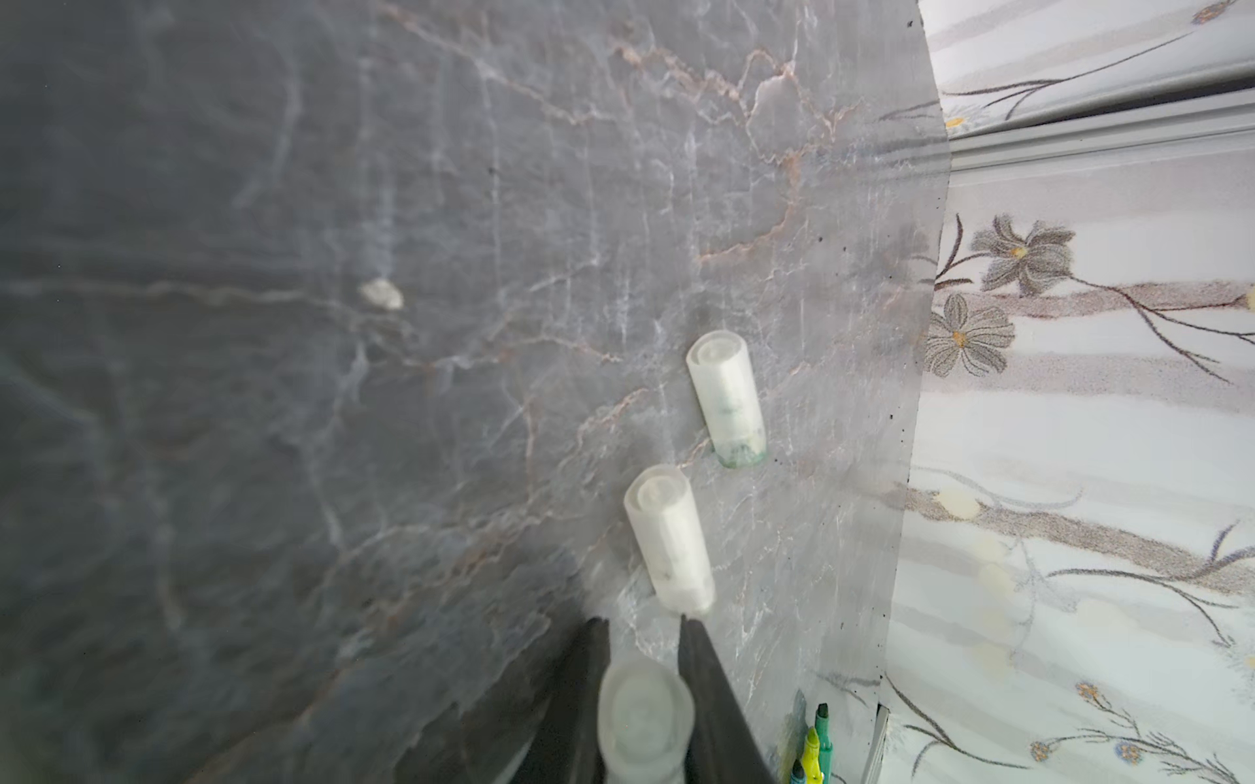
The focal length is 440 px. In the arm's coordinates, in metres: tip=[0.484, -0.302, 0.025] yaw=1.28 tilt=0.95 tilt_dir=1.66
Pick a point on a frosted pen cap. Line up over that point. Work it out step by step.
Frosted pen cap: at (644, 719)
Where the gripper would land: (602, 620)
Error right in the image ≈ -0.018 m, after correcting for the viewing angle (in raw pixels, the point is right of the landing spot)
Error up in the image ≈ 0.005 m, after correcting for the viewing angle (in raw pixels, the point is below the landing spot)
Image right, in the arm's axes = (cos(yaw), sin(yaw)) = (cos(1.28), sin(1.28)) = (0.287, 0.958)
Image up, in the arm's axes = (-sin(yaw), cos(yaw)) = (-0.958, 0.287)
Move = error right · image right + error up · image up = -0.018 · (0.287, 0.958) + 0.005 · (-0.958, 0.287) = (-0.010, -0.016) m
Target = tip + move = (0.484, -0.302) + (-0.010, -0.016) = (0.474, -0.318) m
Distance to move = √((-0.010)² + (-0.016)²) = 0.019 m
Lined up to begin with (within 0.02 m)? 0.019 < 0.02, so yes
